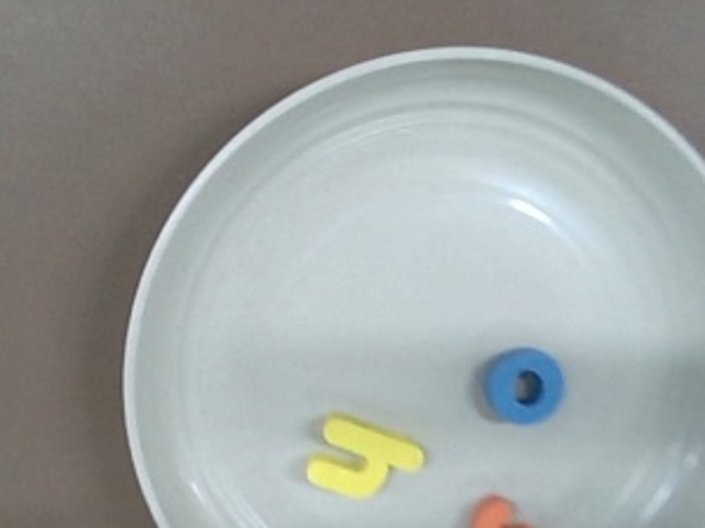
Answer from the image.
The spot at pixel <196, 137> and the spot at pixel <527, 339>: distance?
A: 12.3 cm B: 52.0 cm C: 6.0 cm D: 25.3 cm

A

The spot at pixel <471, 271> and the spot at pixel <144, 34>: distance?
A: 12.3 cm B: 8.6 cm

A

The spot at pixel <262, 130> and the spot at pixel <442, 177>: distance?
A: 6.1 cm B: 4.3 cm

A

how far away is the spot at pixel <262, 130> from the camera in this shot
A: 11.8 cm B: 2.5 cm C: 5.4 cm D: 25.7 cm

D

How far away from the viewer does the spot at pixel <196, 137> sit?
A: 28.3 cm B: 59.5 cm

A

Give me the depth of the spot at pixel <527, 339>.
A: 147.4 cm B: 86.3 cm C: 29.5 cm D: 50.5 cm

C

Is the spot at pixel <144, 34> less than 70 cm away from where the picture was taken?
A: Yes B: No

A

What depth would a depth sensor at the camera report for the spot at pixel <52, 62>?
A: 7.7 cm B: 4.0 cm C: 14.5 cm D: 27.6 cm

D

